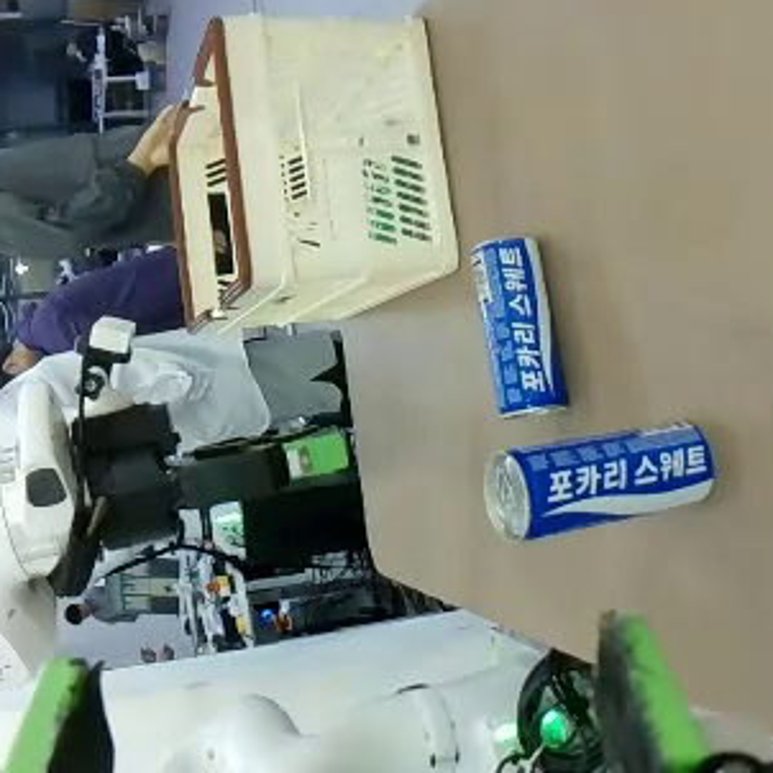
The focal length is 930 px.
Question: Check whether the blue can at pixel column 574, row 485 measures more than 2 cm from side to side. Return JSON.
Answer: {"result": true}

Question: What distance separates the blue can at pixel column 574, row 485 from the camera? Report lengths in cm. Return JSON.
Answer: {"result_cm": 49.8}

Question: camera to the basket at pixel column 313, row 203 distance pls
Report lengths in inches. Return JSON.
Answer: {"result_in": 31.0}

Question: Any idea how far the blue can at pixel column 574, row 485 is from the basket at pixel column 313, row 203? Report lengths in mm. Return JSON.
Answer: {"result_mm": 395}

